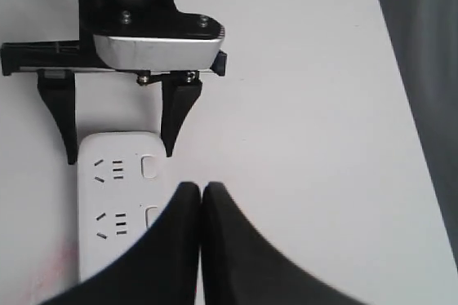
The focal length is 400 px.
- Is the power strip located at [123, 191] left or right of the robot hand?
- Left, as far as I can tell.
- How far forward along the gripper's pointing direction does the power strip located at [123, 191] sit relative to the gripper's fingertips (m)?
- Around 0.181 m to go.
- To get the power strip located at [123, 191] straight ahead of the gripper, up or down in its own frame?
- It's down in the gripper's frame.
